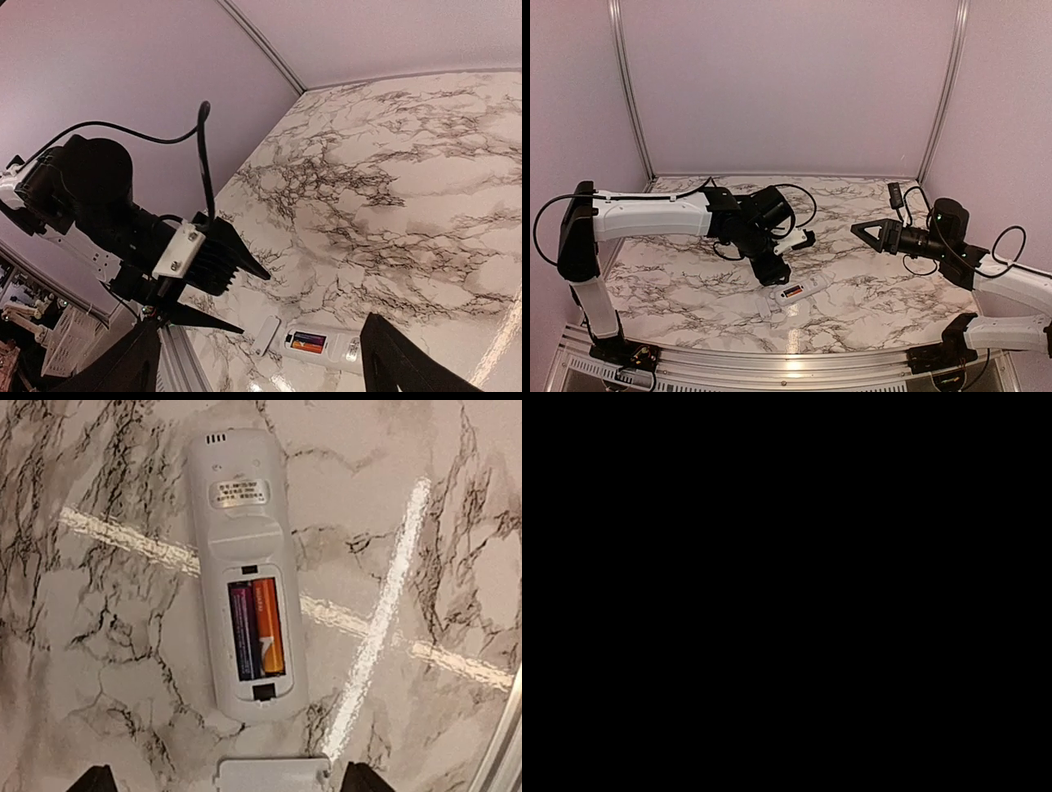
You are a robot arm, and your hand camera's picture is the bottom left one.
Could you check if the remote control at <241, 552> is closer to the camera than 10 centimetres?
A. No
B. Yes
A

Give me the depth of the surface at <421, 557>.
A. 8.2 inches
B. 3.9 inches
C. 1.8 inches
A

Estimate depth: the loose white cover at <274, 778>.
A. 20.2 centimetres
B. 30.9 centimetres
A

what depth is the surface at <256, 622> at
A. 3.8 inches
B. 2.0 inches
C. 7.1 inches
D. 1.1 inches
C

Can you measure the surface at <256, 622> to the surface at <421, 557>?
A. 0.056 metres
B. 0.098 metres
B

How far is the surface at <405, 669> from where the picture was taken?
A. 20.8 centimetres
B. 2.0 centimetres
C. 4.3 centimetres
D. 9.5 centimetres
A

